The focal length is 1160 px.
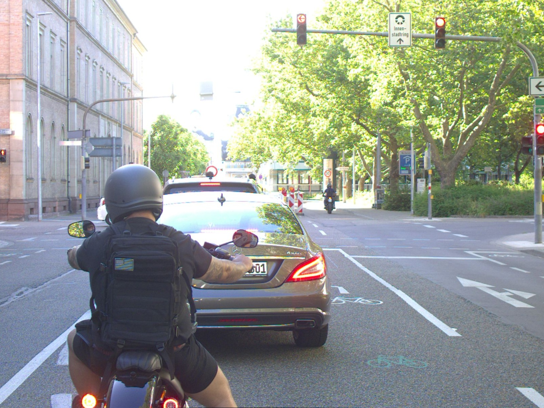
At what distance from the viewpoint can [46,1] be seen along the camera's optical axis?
51310 millimetres

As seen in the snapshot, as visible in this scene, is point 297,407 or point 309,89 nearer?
point 297,407

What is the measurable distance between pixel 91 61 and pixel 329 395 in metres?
56.5

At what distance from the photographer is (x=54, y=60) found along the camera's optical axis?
2113 inches

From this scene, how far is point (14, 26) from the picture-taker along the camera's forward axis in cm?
4814

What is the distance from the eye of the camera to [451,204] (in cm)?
5521

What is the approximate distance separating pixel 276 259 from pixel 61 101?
4694 centimetres

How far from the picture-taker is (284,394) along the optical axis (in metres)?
8.60

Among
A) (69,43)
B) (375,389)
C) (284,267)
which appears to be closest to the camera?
(375,389)

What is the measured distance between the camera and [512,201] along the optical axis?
175 feet

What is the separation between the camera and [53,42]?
176 ft

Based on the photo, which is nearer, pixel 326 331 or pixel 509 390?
pixel 509 390

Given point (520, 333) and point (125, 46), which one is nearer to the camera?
point (520, 333)

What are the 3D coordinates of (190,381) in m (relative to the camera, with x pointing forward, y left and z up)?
(5.12, 0.36, -0.77)

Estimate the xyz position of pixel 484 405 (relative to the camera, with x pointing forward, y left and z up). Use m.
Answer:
(8.27, -1.50, -1.41)

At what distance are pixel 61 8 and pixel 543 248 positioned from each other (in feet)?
107

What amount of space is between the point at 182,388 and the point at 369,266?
668 inches

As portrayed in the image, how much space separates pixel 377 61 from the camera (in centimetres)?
6061

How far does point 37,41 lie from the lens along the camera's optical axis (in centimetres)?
5021

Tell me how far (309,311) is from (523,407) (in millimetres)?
2151

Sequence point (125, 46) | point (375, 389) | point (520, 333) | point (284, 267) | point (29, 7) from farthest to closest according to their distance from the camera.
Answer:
1. point (125, 46)
2. point (29, 7)
3. point (520, 333)
4. point (284, 267)
5. point (375, 389)

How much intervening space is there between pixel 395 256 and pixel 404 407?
17072 millimetres

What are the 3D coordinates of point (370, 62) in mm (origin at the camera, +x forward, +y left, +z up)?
(59843, -5038, 7240)
